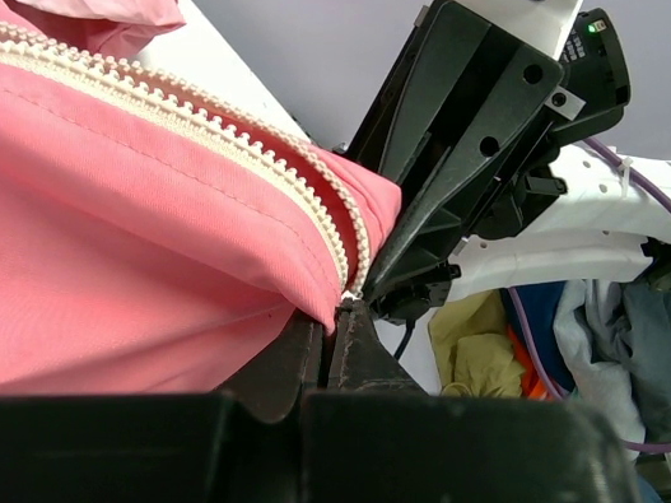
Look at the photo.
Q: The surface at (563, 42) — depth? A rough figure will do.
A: 8 inches
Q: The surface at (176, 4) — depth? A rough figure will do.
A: 16 inches
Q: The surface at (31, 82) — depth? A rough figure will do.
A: 5 inches
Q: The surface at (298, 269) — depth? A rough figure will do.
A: 5 inches
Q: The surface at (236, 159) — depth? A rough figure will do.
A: 5 inches
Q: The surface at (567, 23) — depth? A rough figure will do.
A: 8 inches
